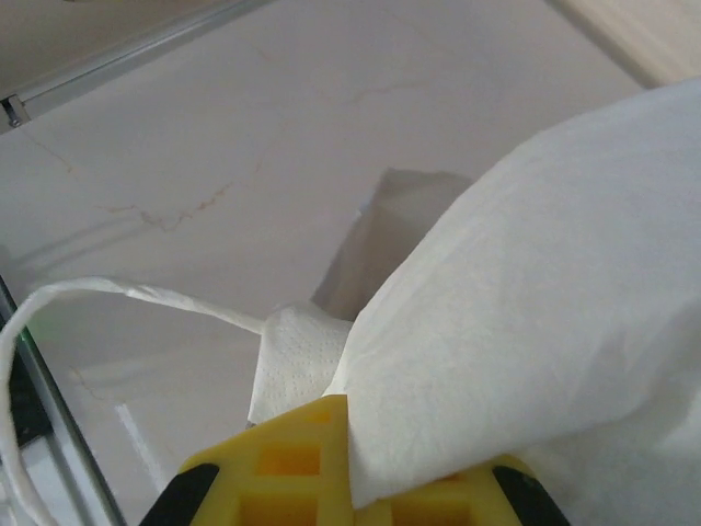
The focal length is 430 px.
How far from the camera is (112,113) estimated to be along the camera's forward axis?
1.555ft

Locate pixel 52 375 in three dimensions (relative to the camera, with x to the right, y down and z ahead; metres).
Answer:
(-0.266, 0.101, 0.383)

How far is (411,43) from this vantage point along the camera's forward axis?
1.718 feet

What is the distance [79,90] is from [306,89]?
261 mm

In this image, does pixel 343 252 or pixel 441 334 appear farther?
pixel 343 252

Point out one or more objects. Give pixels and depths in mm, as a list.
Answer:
- white paper [537,330]: 55 mm

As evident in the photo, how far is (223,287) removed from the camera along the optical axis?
414mm

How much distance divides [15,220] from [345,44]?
409 millimetres

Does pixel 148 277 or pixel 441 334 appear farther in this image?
pixel 148 277

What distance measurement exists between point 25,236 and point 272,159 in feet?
0.840

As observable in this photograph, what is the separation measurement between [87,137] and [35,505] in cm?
35.4

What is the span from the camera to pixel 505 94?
1.654 ft

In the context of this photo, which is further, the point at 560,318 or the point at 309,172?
the point at 309,172

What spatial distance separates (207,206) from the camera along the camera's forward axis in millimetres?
441

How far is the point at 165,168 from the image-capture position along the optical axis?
1.489 ft

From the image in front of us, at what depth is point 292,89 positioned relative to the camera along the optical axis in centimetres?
49.5

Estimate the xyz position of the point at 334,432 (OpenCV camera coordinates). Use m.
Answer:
(-0.002, 0.029, 0.073)

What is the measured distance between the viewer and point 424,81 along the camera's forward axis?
505 mm
